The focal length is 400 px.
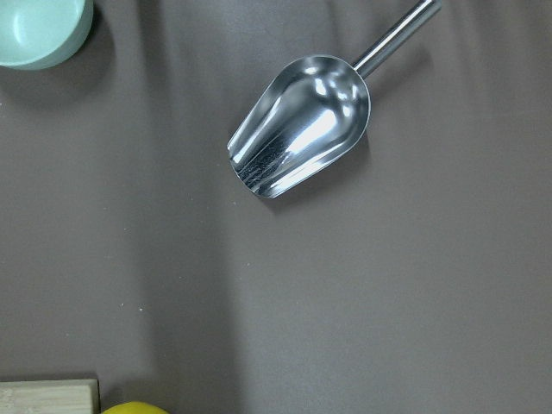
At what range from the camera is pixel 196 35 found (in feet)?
1.351

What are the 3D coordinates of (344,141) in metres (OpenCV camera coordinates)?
(0.062, -0.059, 0.365)

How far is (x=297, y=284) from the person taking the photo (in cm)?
39.7

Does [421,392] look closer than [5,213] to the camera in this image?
Yes

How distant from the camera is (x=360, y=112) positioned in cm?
36.1

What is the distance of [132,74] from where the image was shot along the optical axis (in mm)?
413

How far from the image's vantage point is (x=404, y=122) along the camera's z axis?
1.307 feet

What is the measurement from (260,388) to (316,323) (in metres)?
0.085

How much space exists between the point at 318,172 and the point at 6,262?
1.100ft

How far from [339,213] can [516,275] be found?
0.594 feet

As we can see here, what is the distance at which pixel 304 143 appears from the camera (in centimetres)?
37.0

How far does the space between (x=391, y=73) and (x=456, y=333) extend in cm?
26.4

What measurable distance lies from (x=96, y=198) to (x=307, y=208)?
21.7 cm

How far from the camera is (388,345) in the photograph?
39.0 cm

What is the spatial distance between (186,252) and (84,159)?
0.144 m

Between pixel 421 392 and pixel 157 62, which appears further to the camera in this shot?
pixel 157 62

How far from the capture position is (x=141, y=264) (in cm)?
40.5

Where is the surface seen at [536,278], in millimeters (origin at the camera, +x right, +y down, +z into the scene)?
(252, 70, 386)

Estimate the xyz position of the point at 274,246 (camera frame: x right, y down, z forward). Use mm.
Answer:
(-2, 41, 400)

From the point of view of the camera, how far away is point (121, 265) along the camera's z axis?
406 millimetres
